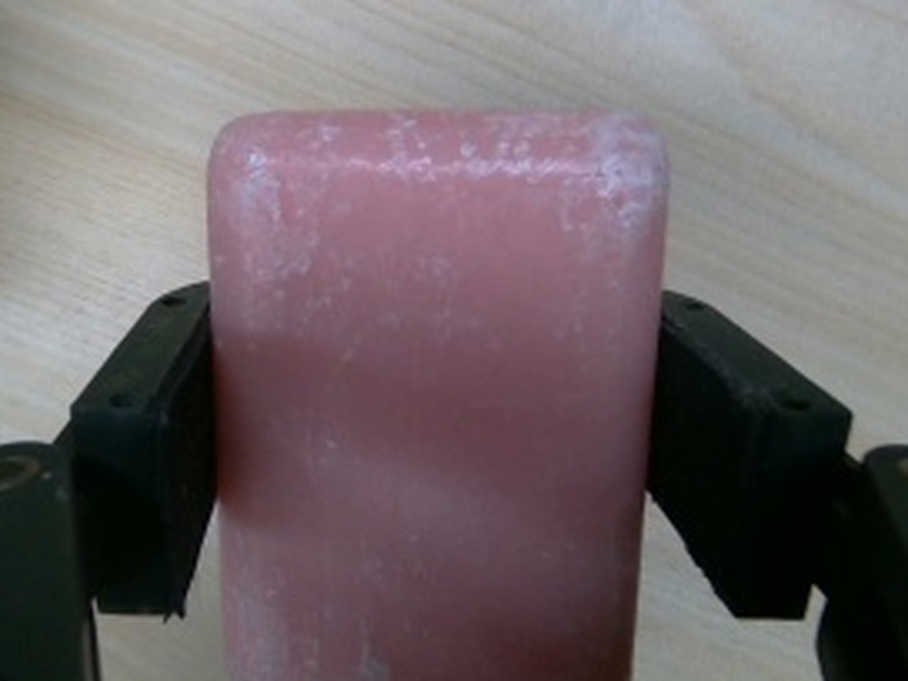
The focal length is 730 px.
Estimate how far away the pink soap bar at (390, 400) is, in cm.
8.3
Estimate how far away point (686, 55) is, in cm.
14.2
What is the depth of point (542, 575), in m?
0.081
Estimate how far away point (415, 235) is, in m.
0.076
